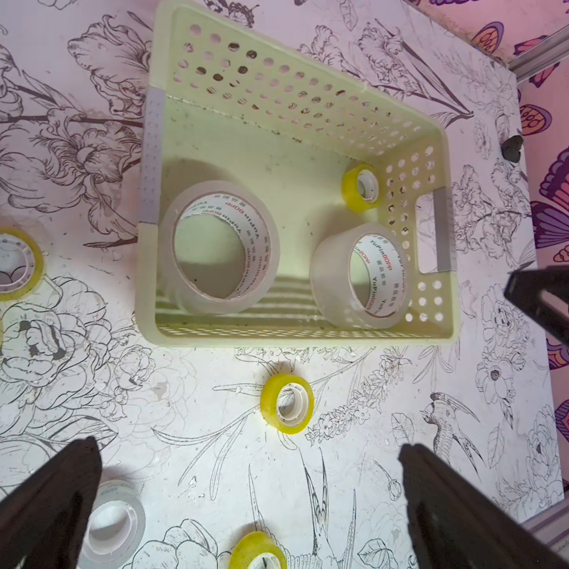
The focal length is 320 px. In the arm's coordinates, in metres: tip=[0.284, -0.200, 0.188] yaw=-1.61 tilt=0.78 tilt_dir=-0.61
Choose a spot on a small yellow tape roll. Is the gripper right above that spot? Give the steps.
Small yellow tape roll: at (288, 417)
Where the gripper would land: (141, 383)
Gap right in the picture ~ 0.131 m
Gap up in the picture ~ -0.036 m
Picture right, in the arm's axes = (cos(yaw), sin(yaw)) = (cos(-1.61), sin(-1.61)) = (-0.039, -0.999)
Picture up, in the arm's axes = (-sin(yaw), cos(yaw)) = (0.999, -0.039)
Move = gap right * picture right + gap up * picture up = 0.131 * (-0.039, -0.999) + (-0.036) * (0.999, -0.039) = (-0.041, -0.129) m
New position = tip + move = (0.284, -0.200) + (-0.041, -0.129) = (0.243, -0.329) m
Length of the move = sqrt((-0.041)**2 + (-0.129)**2) = 0.135 m
Lined up (within 0.02 m)? 0.135 >= 0.02, so no
